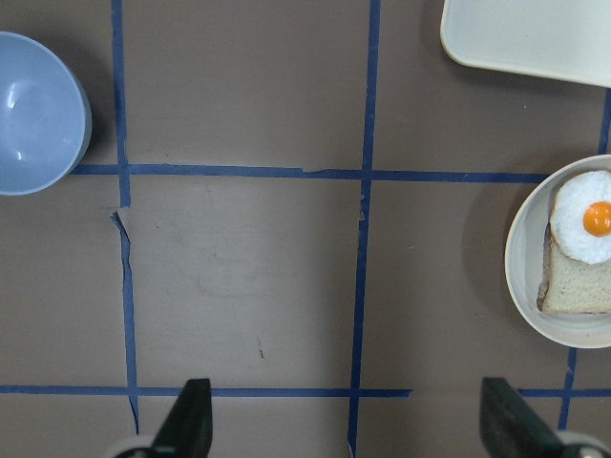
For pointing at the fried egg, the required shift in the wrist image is up.
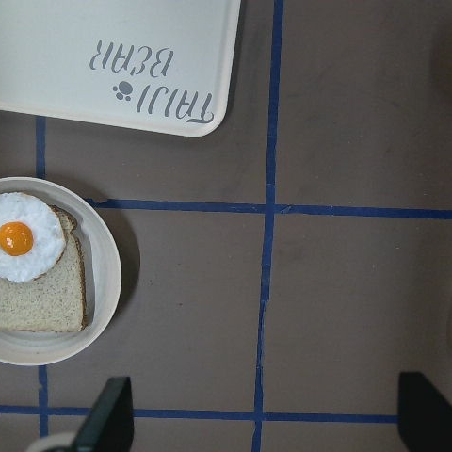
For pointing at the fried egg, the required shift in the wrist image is up.
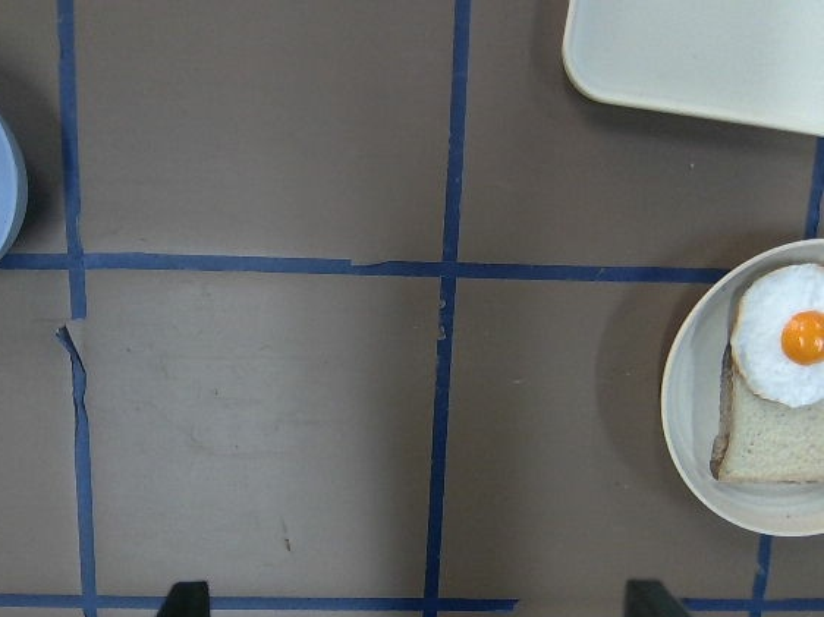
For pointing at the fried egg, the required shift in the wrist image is up.
